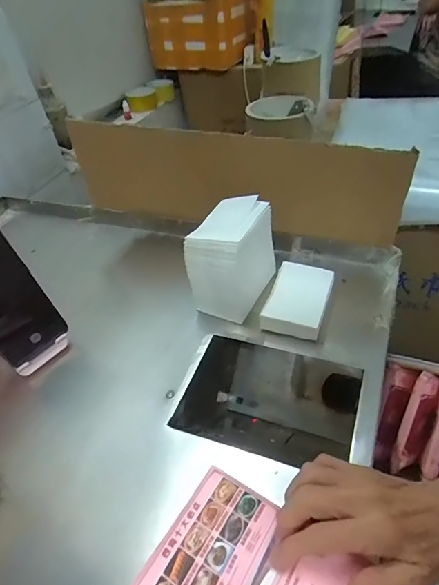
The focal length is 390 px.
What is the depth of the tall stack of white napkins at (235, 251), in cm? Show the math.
Endpoints: (239, 196), (239, 324)
Actual size ≈ 16.0 cm
Apparent size = 324 - 196 = 128 px
Depth = focal length · actual size / apparent size = 390 · 16.0 / 128 = 48.8 cm
